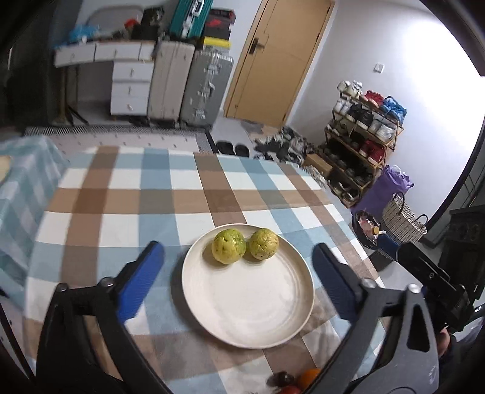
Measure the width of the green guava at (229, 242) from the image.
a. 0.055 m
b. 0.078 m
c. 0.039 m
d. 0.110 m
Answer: a. 0.055 m
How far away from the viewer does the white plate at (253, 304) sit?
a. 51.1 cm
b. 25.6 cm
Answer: b. 25.6 cm
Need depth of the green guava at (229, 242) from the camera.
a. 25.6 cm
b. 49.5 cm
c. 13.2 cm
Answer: a. 25.6 cm
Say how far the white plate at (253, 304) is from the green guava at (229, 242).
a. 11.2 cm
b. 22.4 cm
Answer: a. 11.2 cm
